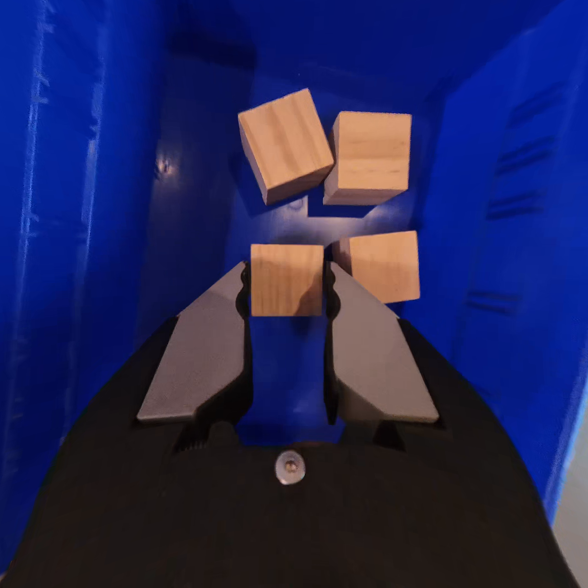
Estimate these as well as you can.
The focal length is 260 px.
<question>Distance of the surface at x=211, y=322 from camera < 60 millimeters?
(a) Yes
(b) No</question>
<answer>(b)</answer>
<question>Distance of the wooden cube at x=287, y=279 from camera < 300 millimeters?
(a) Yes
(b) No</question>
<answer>(a)</answer>
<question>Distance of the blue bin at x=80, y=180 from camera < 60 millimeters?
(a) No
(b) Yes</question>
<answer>(a)</answer>
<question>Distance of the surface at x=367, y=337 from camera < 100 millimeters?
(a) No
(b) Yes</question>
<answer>(b)</answer>
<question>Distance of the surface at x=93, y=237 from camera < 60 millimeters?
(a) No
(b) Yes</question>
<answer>(a)</answer>
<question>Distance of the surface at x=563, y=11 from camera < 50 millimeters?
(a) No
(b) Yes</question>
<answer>(a)</answer>
